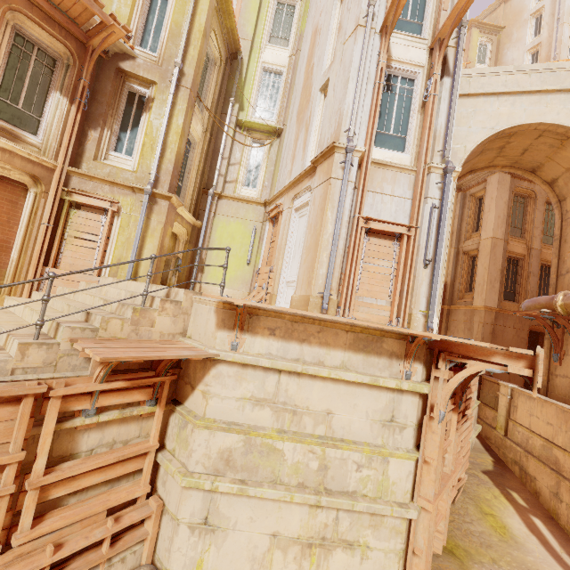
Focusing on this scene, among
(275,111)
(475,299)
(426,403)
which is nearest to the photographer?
(426,403)

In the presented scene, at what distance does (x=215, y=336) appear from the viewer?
211 inches

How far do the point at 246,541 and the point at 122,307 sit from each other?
15.5 ft

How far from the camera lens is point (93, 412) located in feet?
14.9

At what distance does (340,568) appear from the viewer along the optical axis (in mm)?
5074

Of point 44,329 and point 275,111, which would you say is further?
point 275,111

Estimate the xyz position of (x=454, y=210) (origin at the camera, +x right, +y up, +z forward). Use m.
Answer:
(11.49, 5.04, 19.30)

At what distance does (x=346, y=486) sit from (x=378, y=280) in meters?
4.84

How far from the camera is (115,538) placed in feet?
15.9

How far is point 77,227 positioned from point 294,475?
9.17 meters

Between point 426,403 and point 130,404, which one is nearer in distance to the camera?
point 130,404

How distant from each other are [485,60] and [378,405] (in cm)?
4177

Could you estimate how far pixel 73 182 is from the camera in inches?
341

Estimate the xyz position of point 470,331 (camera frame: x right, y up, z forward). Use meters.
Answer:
(10.78, -2.71, 16.55)

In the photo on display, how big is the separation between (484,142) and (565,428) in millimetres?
8693

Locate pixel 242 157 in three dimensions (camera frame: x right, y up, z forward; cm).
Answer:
(-200, 603, 1345)

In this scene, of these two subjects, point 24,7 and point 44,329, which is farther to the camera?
point 24,7

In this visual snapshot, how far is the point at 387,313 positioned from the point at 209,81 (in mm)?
12135

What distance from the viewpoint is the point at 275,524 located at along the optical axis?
5.06 metres

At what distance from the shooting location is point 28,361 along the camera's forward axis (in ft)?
13.1

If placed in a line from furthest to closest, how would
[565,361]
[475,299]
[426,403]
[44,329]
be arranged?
[475,299], [565,361], [426,403], [44,329]

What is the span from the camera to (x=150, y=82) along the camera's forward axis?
31.8 feet

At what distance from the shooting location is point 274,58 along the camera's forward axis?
46.0 ft
